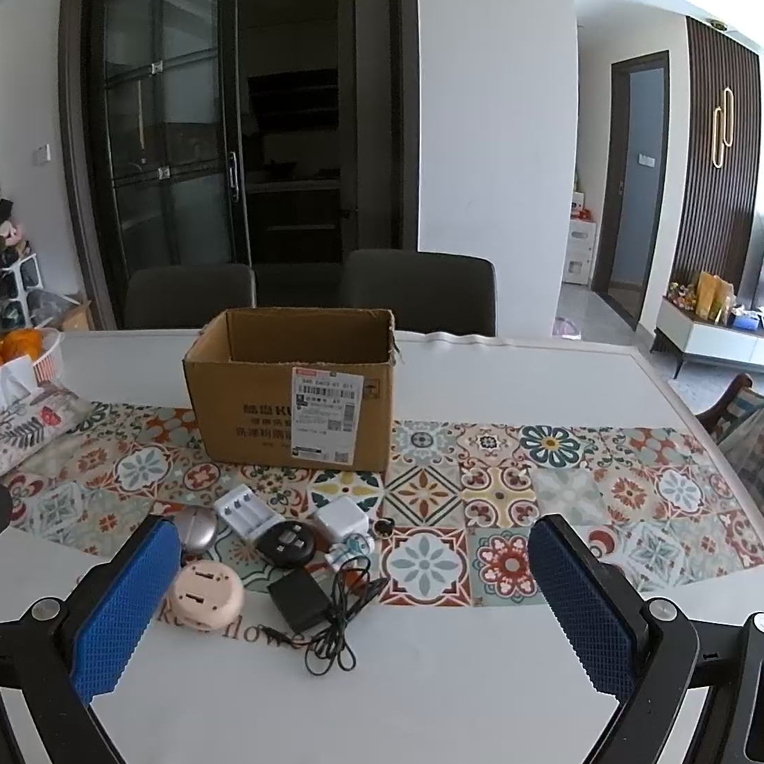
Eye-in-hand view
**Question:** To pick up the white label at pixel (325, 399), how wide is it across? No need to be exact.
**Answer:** ~3 inches

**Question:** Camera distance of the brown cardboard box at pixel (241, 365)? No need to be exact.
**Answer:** ~18 inches

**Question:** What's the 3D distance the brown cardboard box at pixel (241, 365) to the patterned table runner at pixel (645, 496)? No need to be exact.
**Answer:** ~21 inches

